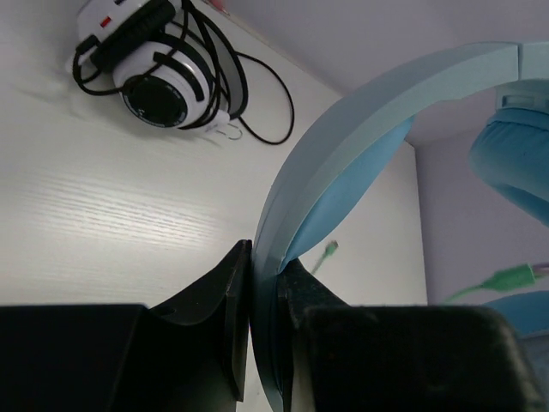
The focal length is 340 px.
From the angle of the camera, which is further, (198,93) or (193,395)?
(198,93)

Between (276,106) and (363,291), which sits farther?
(363,291)

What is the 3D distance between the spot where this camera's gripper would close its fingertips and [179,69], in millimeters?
246

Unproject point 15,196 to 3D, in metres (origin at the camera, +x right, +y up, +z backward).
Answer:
(-0.228, 0.013, -0.290)

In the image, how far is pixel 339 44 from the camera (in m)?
0.585

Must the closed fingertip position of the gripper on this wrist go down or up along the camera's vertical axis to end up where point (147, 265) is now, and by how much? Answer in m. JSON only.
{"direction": "down", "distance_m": 0.043}

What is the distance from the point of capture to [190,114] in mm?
354

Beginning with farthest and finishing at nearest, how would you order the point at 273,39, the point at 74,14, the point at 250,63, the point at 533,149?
1. the point at 273,39
2. the point at 250,63
3. the point at 74,14
4. the point at 533,149

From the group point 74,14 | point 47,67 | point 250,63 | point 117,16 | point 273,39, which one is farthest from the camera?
point 273,39

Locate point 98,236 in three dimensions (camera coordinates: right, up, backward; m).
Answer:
(-0.177, -0.025, -0.331)

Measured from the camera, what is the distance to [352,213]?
65.7cm

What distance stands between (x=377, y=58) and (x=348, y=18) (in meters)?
0.114

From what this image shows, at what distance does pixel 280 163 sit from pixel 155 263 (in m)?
0.255

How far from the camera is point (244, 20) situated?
53.8cm

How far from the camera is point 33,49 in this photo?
0.319 metres

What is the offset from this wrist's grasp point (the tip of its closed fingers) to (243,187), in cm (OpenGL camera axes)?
(-4.2, 4.9, -32.4)

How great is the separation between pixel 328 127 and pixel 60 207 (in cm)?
30.3

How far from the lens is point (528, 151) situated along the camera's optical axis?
0.399 ft

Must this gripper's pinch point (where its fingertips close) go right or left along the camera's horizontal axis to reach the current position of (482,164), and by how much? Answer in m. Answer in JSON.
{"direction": "right", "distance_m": 0.092}

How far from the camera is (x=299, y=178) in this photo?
0.102 m

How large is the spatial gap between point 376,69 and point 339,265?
381 millimetres

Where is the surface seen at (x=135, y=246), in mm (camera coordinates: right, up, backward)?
(-150, -38, -354)

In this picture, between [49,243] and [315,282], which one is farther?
[49,243]

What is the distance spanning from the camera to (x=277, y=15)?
53.1 centimetres

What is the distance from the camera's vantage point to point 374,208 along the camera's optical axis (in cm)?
71.7

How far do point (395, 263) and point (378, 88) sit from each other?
69.9 cm

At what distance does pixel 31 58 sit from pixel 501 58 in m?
0.386
